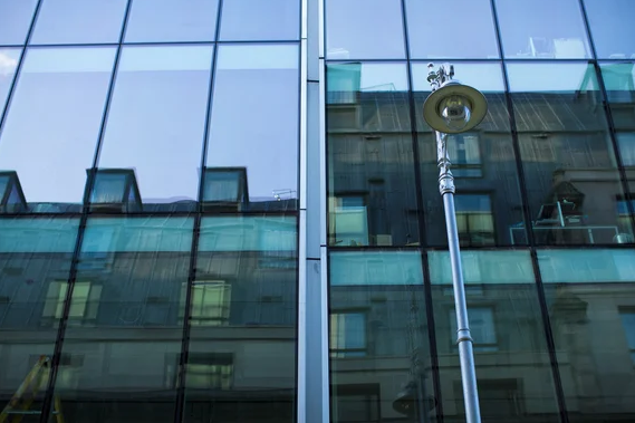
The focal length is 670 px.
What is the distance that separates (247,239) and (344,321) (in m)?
2.40

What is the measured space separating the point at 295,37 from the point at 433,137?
3.95 m

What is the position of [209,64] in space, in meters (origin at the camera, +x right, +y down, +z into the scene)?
(-2.36, -3.21, 14.48)

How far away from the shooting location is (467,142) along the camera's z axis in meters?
13.3

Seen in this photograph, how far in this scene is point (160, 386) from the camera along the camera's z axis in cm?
1108

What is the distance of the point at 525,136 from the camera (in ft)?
43.8

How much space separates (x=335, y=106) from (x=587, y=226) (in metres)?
5.43

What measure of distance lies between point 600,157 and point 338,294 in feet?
19.5

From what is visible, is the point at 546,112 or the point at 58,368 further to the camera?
the point at 546,112

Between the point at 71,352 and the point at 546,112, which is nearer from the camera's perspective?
the point at 71,352

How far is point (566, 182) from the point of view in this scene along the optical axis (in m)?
13.0

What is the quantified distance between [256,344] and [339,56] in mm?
6532

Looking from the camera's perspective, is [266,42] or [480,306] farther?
[266,42]

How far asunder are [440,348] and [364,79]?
5.87 m

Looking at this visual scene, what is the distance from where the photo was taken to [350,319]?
11.7 metres

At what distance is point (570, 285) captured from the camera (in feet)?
39.1

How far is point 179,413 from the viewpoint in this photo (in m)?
10.9

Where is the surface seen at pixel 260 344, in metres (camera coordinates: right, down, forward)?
(-0.98, 2.29, 11.46)

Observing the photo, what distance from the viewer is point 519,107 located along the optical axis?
44.7ft

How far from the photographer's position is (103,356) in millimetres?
11383

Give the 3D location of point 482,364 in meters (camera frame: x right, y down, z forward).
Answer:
(2.77, 2.56, 11.20)
